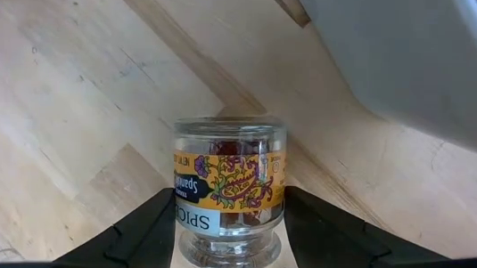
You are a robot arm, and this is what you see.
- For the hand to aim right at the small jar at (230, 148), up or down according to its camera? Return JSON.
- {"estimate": "up"}
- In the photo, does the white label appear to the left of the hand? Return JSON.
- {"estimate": true}
